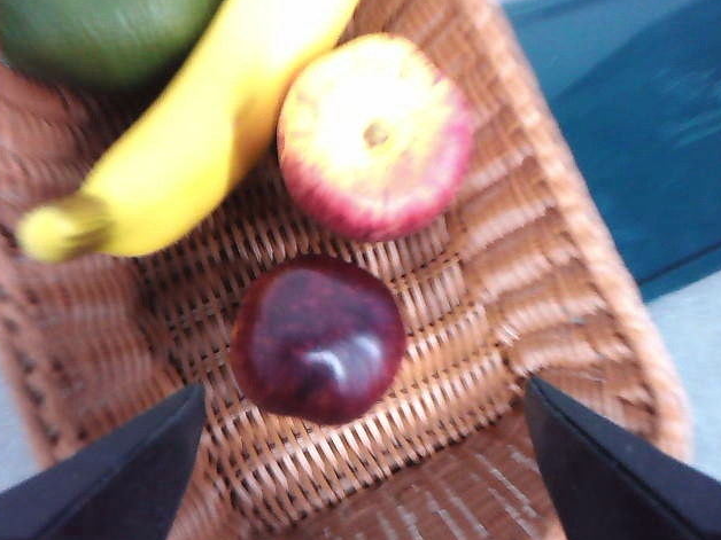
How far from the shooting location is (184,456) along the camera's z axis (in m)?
0.111

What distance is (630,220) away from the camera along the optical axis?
0.255 metres

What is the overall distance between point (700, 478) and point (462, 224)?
0.157m

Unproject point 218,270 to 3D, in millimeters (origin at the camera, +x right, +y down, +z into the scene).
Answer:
(-59, 0, 219)

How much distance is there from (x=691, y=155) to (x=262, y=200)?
0.714 ft

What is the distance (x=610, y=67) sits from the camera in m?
0.268

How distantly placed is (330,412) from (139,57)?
14.4 cm

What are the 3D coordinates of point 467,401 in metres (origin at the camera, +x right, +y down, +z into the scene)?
(0.046, 0.057, 0.225)

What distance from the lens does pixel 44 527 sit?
7.1 cm

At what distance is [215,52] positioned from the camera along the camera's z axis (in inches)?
7.53

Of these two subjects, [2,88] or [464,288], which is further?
[464,288]

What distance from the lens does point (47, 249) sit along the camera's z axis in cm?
13.4

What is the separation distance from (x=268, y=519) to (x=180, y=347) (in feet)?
0.256

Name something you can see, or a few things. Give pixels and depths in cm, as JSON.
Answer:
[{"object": "glossy dark maroon plum", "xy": [318, 338], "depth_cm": 16.0}, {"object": "yellow banana", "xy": [191, 126], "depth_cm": 18.1}, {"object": "red-yellow apple", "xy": [372, 134], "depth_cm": 17.0}]

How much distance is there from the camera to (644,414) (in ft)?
0.598

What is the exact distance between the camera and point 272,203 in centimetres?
22.7

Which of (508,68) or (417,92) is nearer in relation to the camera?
(417,92)

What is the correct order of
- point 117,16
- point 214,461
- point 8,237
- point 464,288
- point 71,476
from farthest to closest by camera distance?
1. point 464,288
2. point 214,461
3. point 117,16
4. point 8,237
5. point 71,476
